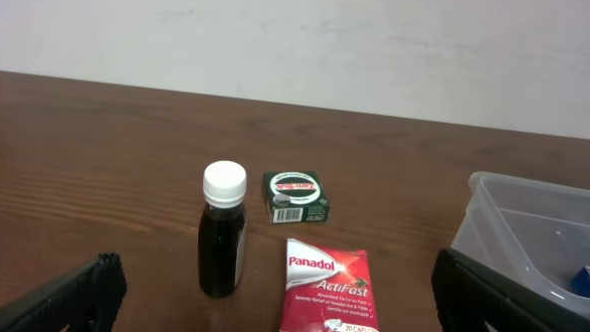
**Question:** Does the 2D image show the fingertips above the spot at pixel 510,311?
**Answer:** yes

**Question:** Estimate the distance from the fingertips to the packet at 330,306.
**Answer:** 16.4 centimetres

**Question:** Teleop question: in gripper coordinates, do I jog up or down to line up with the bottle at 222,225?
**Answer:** down

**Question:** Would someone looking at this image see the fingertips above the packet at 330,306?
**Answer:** yes

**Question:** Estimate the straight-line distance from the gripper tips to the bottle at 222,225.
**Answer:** 13.9 centimetres

